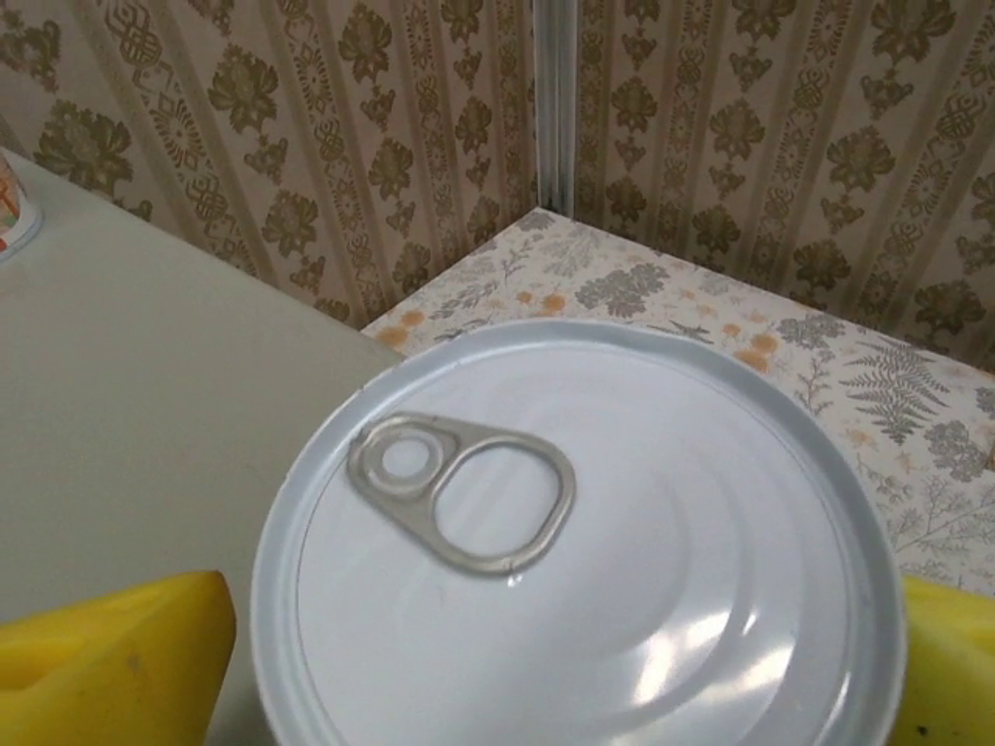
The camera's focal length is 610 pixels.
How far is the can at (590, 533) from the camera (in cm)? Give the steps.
Physical span ≈ 7.7 cm
Endpoints: (263, 533), (883, 533)
Apparent span = 883 − 263 = 620 px
Distance = focal length × physical span ÷ apparent span = 610 × 7.7 ÷ 620 = 7.6 cm
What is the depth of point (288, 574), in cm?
7.5
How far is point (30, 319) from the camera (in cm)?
21.5
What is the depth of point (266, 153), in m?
0.573
